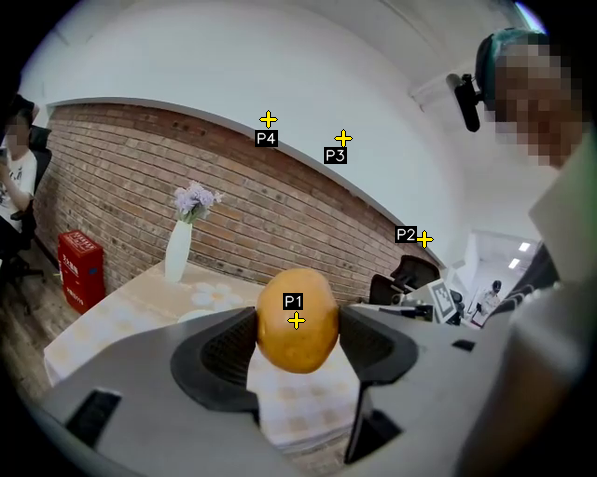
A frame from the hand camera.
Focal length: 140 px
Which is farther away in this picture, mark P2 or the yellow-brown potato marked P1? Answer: mark P2
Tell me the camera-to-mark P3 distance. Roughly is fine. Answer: 677 mm
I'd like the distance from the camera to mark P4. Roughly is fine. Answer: 545 mm
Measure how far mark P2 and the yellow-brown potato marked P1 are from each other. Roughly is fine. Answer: 1596 mm
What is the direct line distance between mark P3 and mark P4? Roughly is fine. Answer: 420 mm
